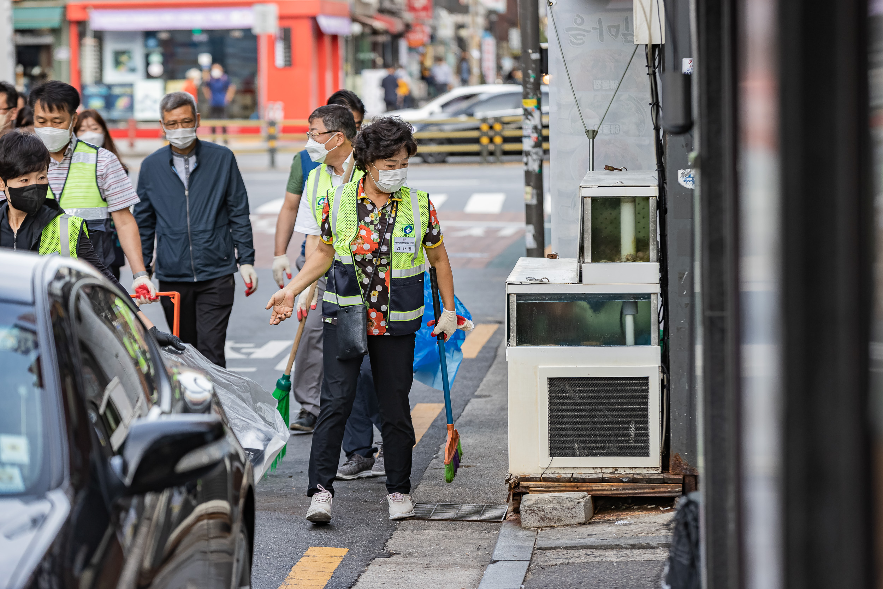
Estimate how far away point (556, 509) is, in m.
10.62
